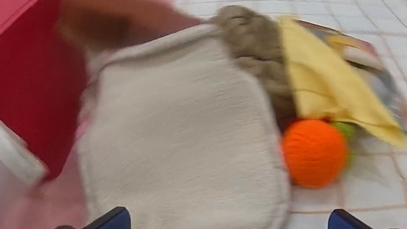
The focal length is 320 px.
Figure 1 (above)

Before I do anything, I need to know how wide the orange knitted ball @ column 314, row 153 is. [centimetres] approximately 4cm
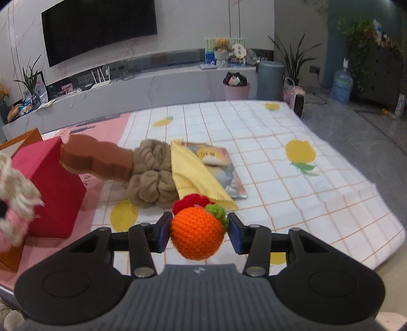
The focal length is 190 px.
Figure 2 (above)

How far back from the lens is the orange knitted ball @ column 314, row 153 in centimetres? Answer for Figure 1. approximately 19cm
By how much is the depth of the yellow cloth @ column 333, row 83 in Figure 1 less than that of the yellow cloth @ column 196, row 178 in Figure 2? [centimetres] 5cm
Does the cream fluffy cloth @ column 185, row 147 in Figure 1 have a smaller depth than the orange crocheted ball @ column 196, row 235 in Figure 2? no
